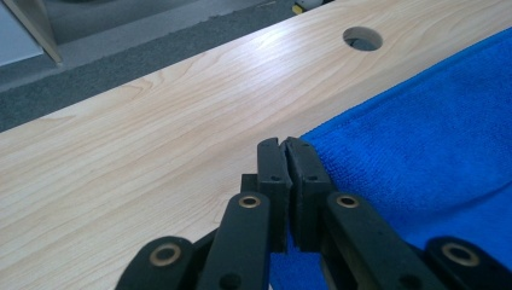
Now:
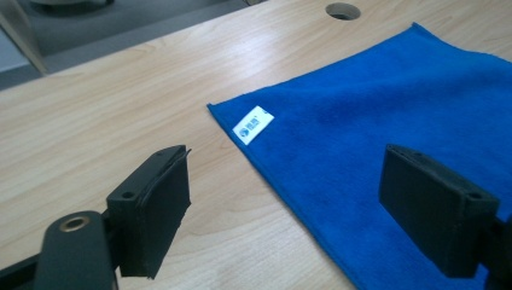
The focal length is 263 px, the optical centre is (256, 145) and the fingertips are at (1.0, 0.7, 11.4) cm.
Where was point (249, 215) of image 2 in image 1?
out of view
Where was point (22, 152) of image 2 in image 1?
[6, 217]
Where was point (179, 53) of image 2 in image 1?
[177, 92]
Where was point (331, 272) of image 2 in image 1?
out of view
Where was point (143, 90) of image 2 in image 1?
[136, 140]
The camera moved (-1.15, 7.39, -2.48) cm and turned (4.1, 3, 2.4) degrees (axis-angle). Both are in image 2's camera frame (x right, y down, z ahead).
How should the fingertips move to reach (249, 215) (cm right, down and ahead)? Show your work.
Match in image 1: out of view, so can't triangulate
Depth ≈ 18.8 cm
Right of the camera = (x - centre x) * depth / focal length = (249 - 256) * 18.8 / 263 = -0.5 cm
Down from the camera = (y - centre y) * depth / focal length = (215 - 145) * 18.8 / 263 = 5.0 cm
Offset = (right, down, depth) - fingertips = (-0.5, 5.0, 18.8) - (1.0, 0.7, 11.4) = (-1.5, 4.3, 7.4) cm
Would the fingertips close on that exact spot? no
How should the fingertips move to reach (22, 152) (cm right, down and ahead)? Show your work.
Match in image 1: (6, 217)
Lens distortion: small
Corrected for the turn = (6, 217) rotated by (-4.1, -3, -2.4) degrees = (-24, 254)
Parallax in y = 254 - 152 = 102 px
Pixels from centre = 254 - 145 = 109 px
Depth = (focal length * move down - pixels from centre * move ahead) / parallax = (263 * 7.39 - 109 * (-2.48)) / 102 = (1943.57 - (-270.32)) / 102 = 2213.89 / 102 = 21.7 cm
Right of the camera ≈ -19.6 cm
Down from the camera ≈ 0.7 cm
Offset = (right, down, depth) - fingertips = (-19.6, 0.7, 21.7) - (1.0, 0.7, 11.4) = (-20.6, 0.0, 10.3) cm
Would the fingertips close on that exact spot? no
